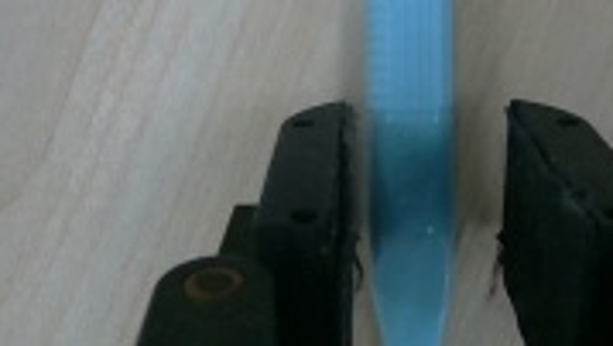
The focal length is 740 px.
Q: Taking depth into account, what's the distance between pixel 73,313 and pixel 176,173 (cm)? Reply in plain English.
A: It's about 2.7 centimeters.
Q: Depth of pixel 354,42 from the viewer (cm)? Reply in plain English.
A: About 10.8 centimeters from the camera.
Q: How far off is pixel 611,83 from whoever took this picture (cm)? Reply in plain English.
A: The camera is 10.7 centimeters from pixel 611,83.
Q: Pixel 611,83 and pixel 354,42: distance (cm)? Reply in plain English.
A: Best guess: 3.9 centimeters.
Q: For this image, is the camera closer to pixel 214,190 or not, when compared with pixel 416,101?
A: Nope
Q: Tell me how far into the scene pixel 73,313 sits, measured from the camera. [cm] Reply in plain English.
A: Roughly 11.9 centimeters.
